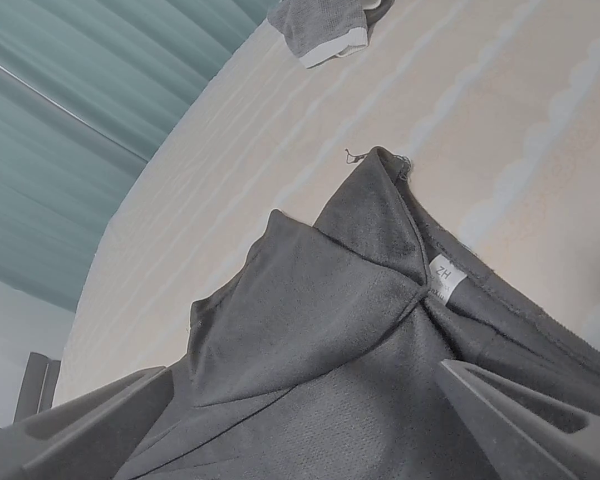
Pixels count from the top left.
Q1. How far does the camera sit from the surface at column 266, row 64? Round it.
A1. 54 centimeters.

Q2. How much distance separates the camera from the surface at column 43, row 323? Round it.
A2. 184 centimeters.

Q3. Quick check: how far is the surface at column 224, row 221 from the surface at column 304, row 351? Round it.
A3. 22 centimeters.

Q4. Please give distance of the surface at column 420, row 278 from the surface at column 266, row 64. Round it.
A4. 58 centimeters.

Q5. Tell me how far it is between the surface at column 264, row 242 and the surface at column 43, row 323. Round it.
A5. 271 centimeters.

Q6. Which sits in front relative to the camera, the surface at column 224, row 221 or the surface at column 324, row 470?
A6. The surface at column 324, row 470.

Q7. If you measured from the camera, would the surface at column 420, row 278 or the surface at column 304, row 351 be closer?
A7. The surface at column 420, row 278.

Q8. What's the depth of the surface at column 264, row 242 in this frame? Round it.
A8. 24 centimeters.

